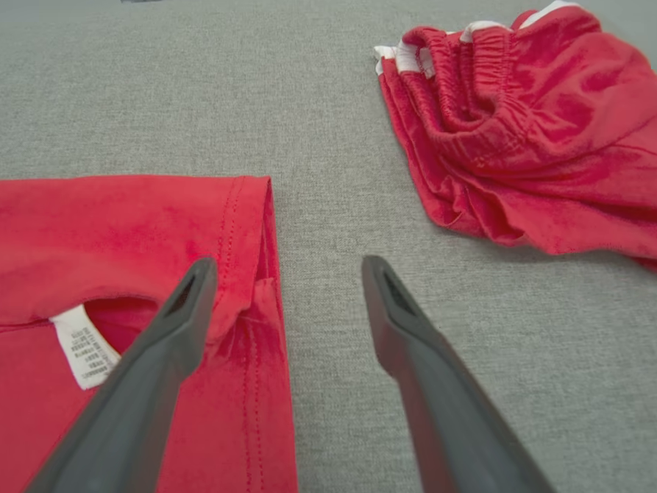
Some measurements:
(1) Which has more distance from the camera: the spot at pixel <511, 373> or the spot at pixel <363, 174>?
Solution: spot at pixel <363, 174>
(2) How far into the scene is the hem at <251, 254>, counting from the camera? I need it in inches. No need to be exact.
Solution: 6
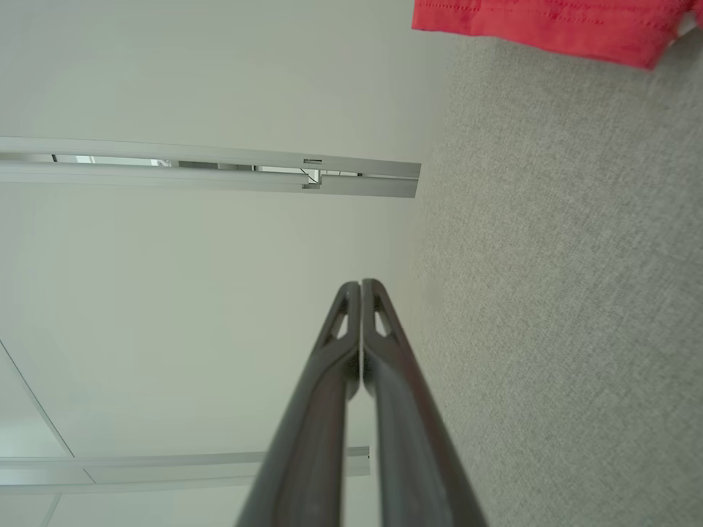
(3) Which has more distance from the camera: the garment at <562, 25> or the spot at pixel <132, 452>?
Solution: spot at pixel <132, 452>
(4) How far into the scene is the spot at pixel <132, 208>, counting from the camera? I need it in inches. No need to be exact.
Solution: 28
